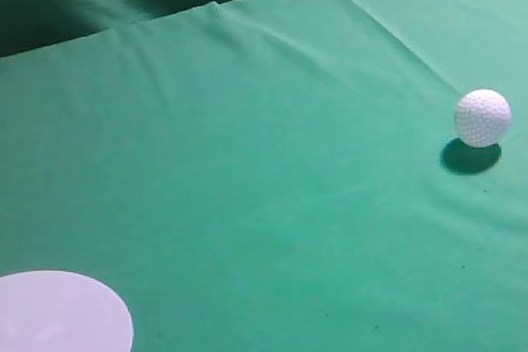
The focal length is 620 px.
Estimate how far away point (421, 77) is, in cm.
53.8
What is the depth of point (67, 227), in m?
0.435
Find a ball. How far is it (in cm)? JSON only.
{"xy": [481, 110], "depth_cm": 43.2}
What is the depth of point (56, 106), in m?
0.553
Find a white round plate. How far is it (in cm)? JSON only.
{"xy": [29, 347], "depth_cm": 35.2}
